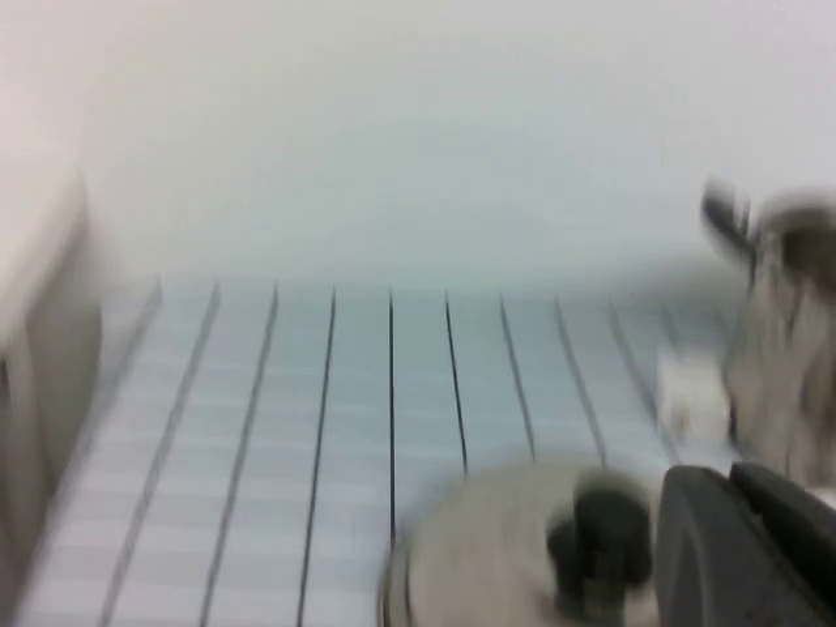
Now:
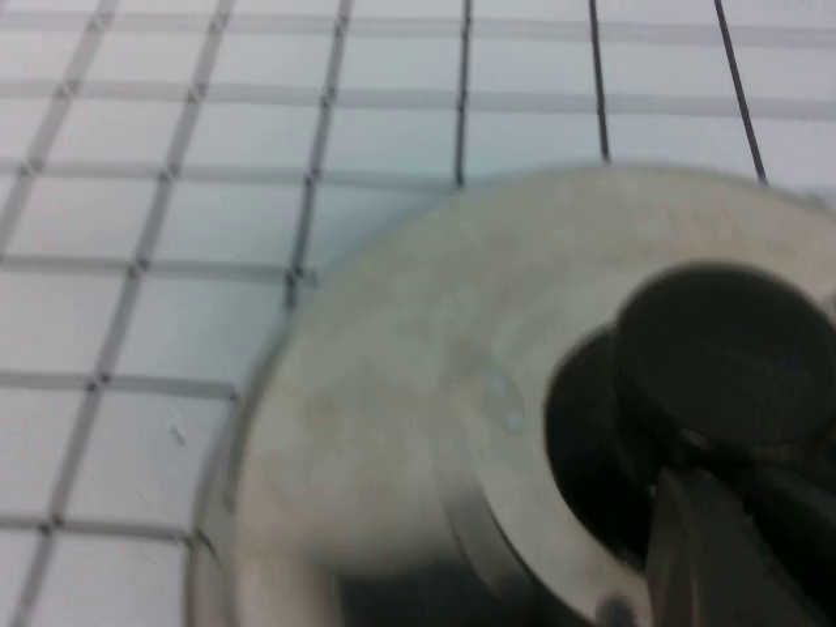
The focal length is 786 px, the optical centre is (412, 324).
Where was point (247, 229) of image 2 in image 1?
[351, 427]
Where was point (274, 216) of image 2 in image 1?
[364, 421]
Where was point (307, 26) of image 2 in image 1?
[358, 330]
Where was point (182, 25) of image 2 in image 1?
[287, 328]
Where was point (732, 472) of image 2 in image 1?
on the gripper
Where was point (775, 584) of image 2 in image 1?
on the gripper
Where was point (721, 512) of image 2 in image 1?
on the gripper
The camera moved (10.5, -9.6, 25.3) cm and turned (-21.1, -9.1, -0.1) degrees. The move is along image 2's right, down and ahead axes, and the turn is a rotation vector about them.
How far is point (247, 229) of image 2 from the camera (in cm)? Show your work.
Same point in image 1: (351, 427)
Lens distortion: small
Corrected for the turn = (351, 427) rotated by (21.1, 9.1, 0.1) degrees = (478, 133)
Parallax in x = 478 - 247 = 231 px
Pixels from centre = 478 - 412 = 66 px
Depth = (focal length * move right - pixels from centre * move ahead) / parallax = (786 * 10.5 - 66 * 25.3) / 231 = (8253 - 1669.8) / 231 = 6583.2 / 231 = 28.5 cm
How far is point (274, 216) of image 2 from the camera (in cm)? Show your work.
Same point in image 1: (364, 421)
Lens distortion: small
Corrected for the turn = (364, 421) rotated by (21.1, 9.1, 0.1) degrees = (491, 126)
Parallax in x = 491 - 274 = 217 px
Pixels from centre = 491 - 412 = 79 px
Depth = (focal length * move right - pixels from centre * move ahead) / parallax = (786 * 10.5 - 79 * 25.3) / 217 = (8253 - 1998.7) / 217 = 6254.3 / 217 = 28.8 cm
